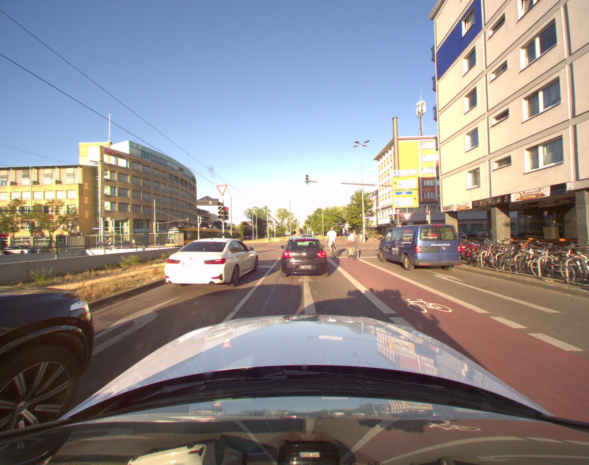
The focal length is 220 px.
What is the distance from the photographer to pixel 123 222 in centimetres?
5582

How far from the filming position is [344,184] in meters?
20.0

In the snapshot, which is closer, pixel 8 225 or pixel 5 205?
pixel 8 225

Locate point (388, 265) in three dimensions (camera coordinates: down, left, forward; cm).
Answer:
(166, -446, 1096)

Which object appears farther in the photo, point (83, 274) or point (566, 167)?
point (566, 167)

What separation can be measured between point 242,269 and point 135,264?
24.1 ft

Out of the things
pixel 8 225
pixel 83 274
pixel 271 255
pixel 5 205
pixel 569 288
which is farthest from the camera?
pixel 5 205

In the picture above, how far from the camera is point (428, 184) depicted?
49.1 m

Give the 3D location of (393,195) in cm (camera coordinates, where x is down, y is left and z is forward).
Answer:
(-302, -819, 1908)

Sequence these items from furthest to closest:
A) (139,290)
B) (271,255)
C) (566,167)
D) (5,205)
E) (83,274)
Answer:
(5,205) → (139,290) → (271,255) → (566,167) → (83,274)

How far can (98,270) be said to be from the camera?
988 cm

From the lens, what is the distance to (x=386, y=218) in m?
56.3

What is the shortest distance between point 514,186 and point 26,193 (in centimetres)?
8764

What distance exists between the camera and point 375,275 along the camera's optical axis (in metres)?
8.03

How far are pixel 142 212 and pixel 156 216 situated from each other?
3969 millimetres

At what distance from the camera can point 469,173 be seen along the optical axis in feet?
53.3

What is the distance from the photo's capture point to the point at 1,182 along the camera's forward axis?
5404 centimetres

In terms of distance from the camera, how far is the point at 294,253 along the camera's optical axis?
747 cm

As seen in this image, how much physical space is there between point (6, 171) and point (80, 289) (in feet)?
226

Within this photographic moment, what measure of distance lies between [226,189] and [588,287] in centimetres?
1519

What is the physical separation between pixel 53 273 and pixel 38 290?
29.6 ft

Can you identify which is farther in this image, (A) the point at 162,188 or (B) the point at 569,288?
(A) the point at 162,188

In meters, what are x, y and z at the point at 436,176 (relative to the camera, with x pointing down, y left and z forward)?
(-5.01, -12.88, 20.64)
